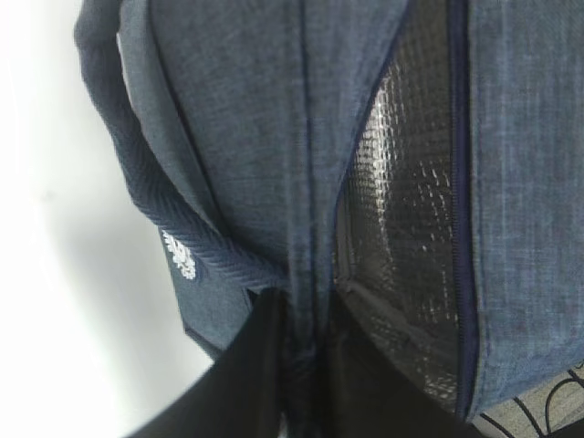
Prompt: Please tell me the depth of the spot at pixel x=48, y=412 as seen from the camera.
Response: Depth: 8.1in.

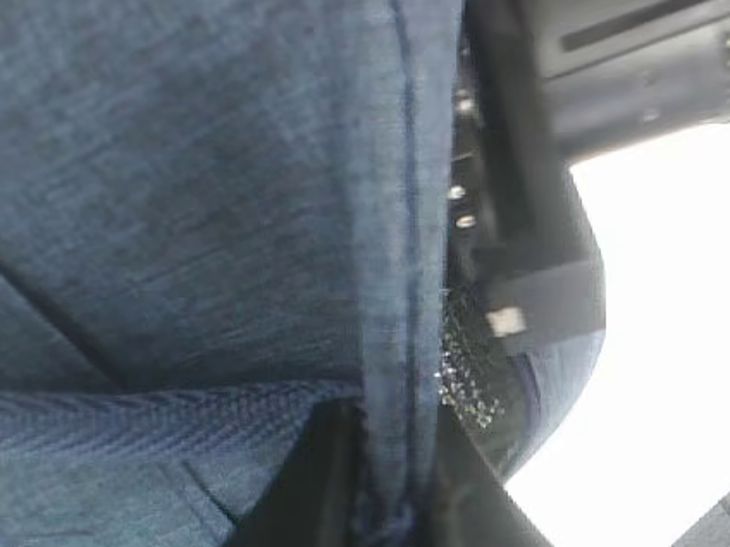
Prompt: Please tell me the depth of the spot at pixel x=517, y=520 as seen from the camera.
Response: Depth: 3.4in.

